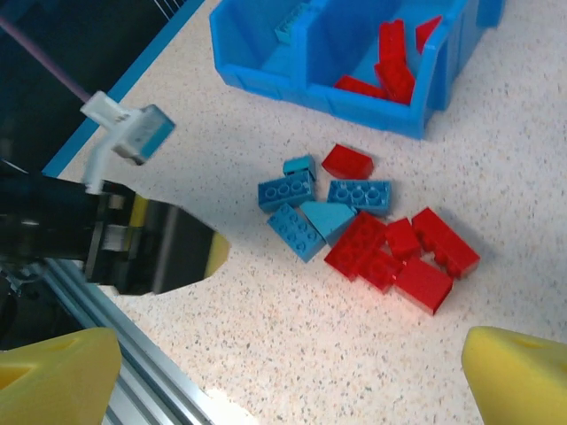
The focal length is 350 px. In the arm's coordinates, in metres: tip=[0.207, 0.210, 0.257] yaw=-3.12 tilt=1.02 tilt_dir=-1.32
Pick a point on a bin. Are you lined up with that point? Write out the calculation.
Bin: pixel (266, 80)
Spot straight below the gripper: (389, 389)
Offset right in the picture ≈ -0.095 m
Offset up in the picture ≈ 0.355 m
Picture right, in the arm's axes = (cos(yaw), sin(yaw)) = (cos(-3.12), sin(-3.12)) = (-1.000, -0.022)
Picture up, in the arm's axes = (-sin(yaw), cos(yaw)) = (0.022, -1.000)
Move = offset right × picture right + offset up × picture up = -0.095 × (-1.000, -0.022) + 0.355 × (0.022, -1.000) = (0.103, -0.353) m
Goal = tip + move = (0.207, 0.210) + (0.103, -0.353) = (0.310, -0.143) m
Distance to move = √(0.103² + (-0.353)²) = 0.368 m
Lined up (within 0.02 m)? 0.368 ≥ 0.02, so no
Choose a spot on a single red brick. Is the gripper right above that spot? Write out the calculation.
Single red brick: pixel (347, 161)
Spot straight below the gripper: (389, 389)
Offset right in the picture ≈ -0.009 m
Offset up in the picture ≈ 0.225 m
Picture right, in the arm's axes = (cos(yaw), sin(yaw)) = (cos(-3.12), sin(-3.12)) = (-1.000, -0.022)
Picture up, in the arm's axes = (-sin(yaw), cos(yaw)) = (0.022, -1.000)
Move = offset right × picture right + offset up × picture up = -0.009 × (-1.000, -0.022) + 0.225 × (0.022, -1.000) = (0.014, -0.225) m
Goal = tip + move = (0.207, 0.210) + (0.014, -0.225) = (0.221, -0.015) m
Distance to move = √(0.014² + (-0.225)²) = 0.225 m
Lined up (within 0.02 m)? 0.225 ≥ 0.02, so no
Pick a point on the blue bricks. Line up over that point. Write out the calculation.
Blue bricks: pixel (297, 232)
Spot straight below the gripper: (389, 389)
Offset right in the picture ≈ -0.072 m
Offset up in the picture ≈ 0.152 m
Picture right, in the arm's axes = (cos(yaw), sin(yaw)) = (cos(-3.12), sin(-3.12)) = (-1.000, -0.022)
Picture up, in the arm's axes = (-sin(yaw), cos(yaw)) = (0.022, -1.000)
Move = offset right × picture right + offset up × picture up = -0.072 × (-1.000, -0.022) + 0.152 × (0.022, -1.000) = (0.075, -0.150) m
Goal = tip + move = (0.207, 0.210) + (0.075, -0.150) = (0.282, 0.060) m
Distance to move = √(0.075² + (-0.150)²) = 0.168 m
Lined up before the move (within 0.02 m)? 0.168 ≥ 0.02, so no
